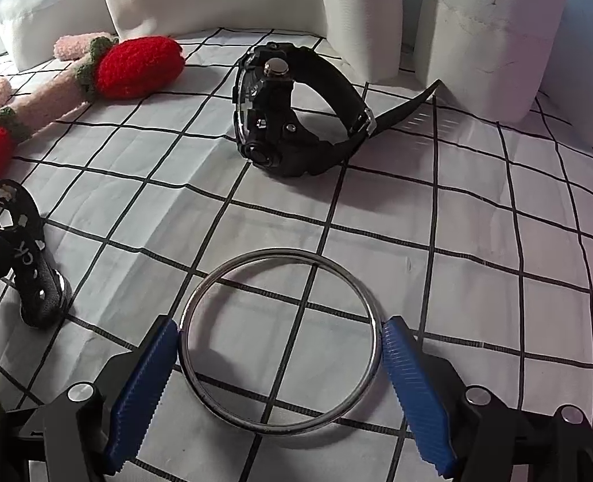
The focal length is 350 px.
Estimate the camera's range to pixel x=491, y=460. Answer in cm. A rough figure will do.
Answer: 5 centimeters
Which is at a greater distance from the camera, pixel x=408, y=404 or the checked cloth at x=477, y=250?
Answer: The checked cloth at x=477, y=250
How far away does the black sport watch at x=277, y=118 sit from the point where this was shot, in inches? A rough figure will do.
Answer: 5 inches
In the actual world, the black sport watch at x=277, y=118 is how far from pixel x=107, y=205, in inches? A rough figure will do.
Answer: 4 inches
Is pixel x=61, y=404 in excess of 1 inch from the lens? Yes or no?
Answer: Yes
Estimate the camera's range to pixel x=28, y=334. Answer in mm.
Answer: 118 millimeters
